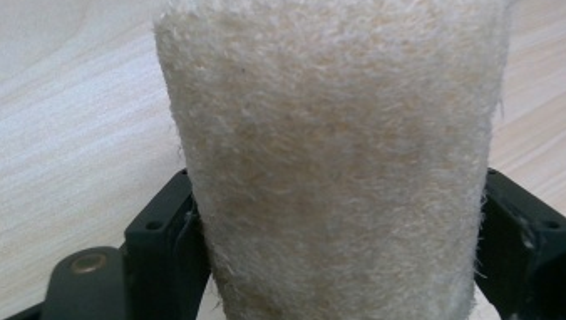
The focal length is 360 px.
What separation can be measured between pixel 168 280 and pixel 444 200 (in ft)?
0.17

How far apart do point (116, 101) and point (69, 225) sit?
58mm

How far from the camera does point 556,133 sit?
0.22 metres

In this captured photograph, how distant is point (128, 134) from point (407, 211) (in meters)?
0.14

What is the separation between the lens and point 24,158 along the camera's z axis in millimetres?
157

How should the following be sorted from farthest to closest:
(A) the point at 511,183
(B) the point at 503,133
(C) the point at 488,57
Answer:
1. (B) the point at 503,133
2. (A) the point at 511,183
3. (C) the point at 488,57

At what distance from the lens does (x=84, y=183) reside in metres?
0.16

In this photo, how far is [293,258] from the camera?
0.205ft

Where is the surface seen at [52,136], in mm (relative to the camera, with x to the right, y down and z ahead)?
(-98, -10, 159)

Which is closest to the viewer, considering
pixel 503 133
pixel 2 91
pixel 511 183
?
pixel 511 183

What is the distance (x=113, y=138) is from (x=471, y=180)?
15.0 cm

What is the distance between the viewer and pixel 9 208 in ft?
0.51

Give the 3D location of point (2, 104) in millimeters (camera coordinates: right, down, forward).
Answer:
(-115, -23, 154)

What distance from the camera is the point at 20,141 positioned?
156 mm

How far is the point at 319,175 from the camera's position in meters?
0.06

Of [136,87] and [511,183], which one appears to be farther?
[136,87]

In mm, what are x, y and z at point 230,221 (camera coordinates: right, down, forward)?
(-9, 11, 65)

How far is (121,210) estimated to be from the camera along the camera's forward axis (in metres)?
0.17

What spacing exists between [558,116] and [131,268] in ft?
0.86

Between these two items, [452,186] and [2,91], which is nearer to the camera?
[452,186]

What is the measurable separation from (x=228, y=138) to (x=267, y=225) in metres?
0.02

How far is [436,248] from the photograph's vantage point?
0.06 metres
